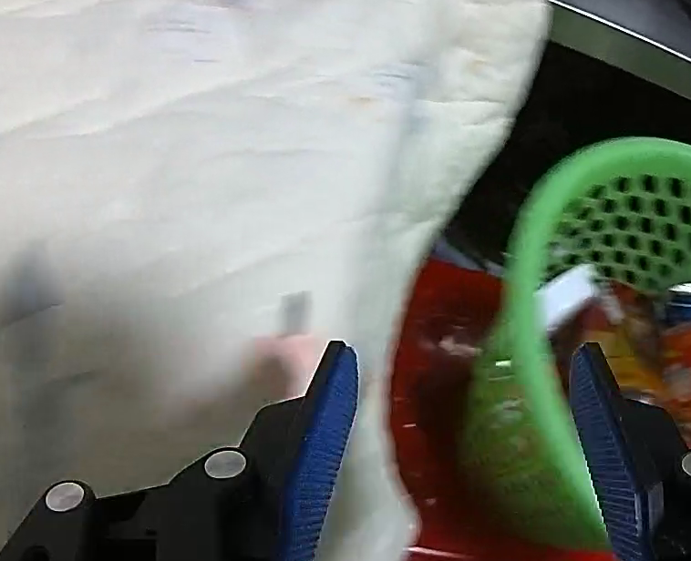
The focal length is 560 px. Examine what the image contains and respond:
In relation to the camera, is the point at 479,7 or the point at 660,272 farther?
the point at 660,272

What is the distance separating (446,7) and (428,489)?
1.146ft

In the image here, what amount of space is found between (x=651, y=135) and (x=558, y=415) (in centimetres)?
28.6

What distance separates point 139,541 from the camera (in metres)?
0.07

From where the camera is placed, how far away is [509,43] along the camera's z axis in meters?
0.30

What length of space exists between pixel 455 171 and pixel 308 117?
137mm

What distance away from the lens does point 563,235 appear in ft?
1.09

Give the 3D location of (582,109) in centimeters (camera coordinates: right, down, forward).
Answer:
(17.7, -12.8, 38.2)

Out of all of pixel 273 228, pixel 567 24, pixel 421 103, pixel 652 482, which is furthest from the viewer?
pixel 567 24

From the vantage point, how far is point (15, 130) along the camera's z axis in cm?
18.4

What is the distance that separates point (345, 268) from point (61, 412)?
10.4 cm

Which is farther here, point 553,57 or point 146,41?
point 553,57

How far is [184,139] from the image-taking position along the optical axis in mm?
194

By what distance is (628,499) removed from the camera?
0.236ft

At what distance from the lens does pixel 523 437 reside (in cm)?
28.1

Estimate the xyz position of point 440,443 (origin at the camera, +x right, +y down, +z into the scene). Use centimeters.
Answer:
(7.3, 13.5, 44.3)

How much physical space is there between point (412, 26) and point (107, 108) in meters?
0.15

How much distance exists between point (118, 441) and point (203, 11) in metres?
0.18

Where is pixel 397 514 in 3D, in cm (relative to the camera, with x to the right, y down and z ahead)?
(1.8, 10.0, 22.4)

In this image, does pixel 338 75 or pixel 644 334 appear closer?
pixel 338 75

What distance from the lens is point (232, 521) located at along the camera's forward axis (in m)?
0.08

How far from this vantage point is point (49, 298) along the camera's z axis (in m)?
0.16

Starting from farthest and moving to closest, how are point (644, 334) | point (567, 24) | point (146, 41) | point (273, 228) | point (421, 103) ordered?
point (644, 334) > point (567, 24) > point (421, 103) > point (146, 41) > point (273, 228)
